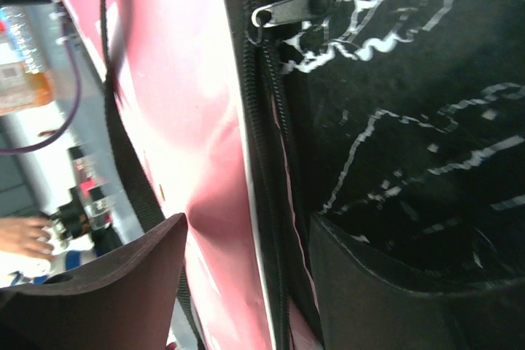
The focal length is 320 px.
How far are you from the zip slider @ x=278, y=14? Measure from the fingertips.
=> 8.7 cm.
